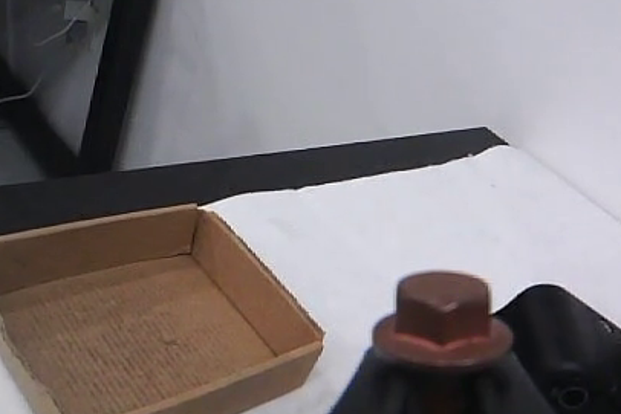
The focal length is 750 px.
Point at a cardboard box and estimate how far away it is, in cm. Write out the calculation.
Position in the image: (153, 323)
Edges: (10, 370), (262, 263)
Size in the image = √((262 − 10)² + (370 − 263)²) = 274 px
Physical size ≈ 16.4 cm
Depth = focal length × physical size / size in the image = 750 × 16.4 / 274 = 44.9 cm
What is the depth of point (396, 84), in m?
1.086
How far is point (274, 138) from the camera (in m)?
1.292
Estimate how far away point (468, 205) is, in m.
0.794
